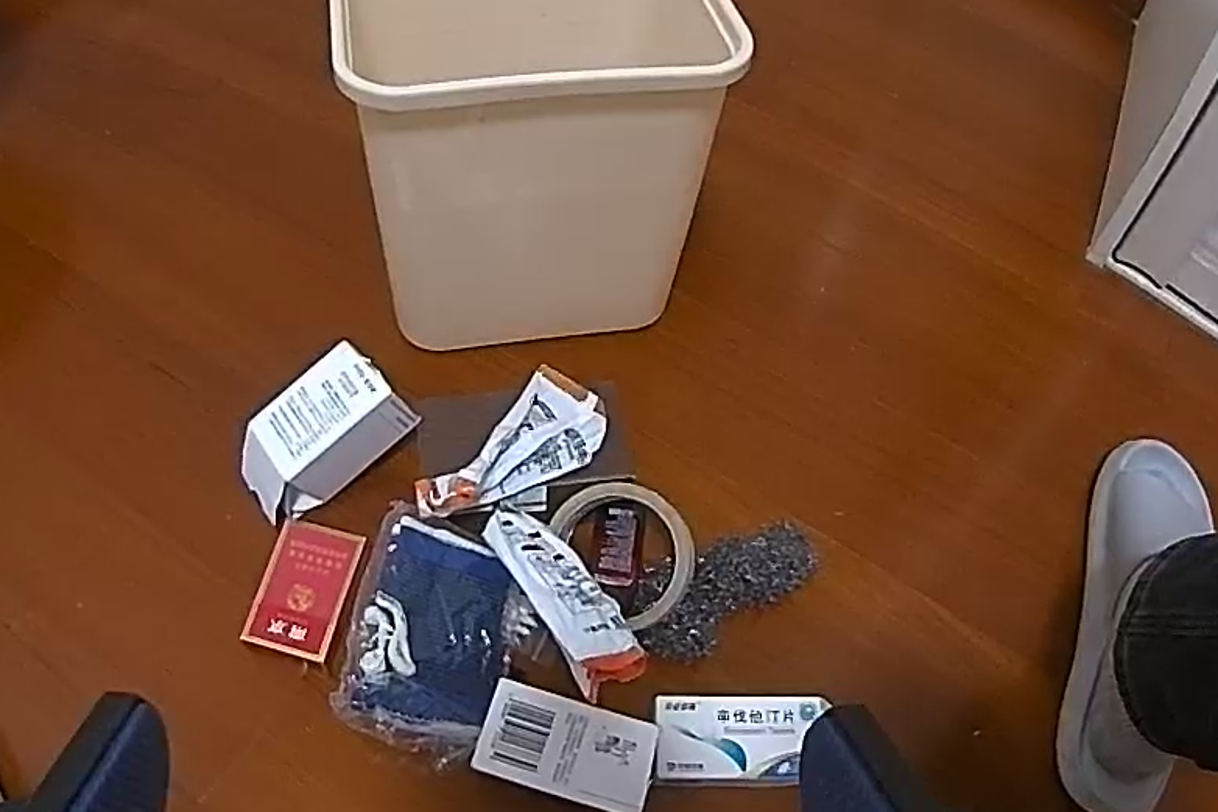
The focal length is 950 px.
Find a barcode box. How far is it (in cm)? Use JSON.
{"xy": [563, 747], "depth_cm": 60.1}
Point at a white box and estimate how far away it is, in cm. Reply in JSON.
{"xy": [329, 432], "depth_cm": 69.0}
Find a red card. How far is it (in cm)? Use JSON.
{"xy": [302, 596], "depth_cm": 67.2}
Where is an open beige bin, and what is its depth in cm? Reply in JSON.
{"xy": [539, 120], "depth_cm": 53.7}
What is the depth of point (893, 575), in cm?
67.2
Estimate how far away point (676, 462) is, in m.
0.72
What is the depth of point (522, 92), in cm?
51.6
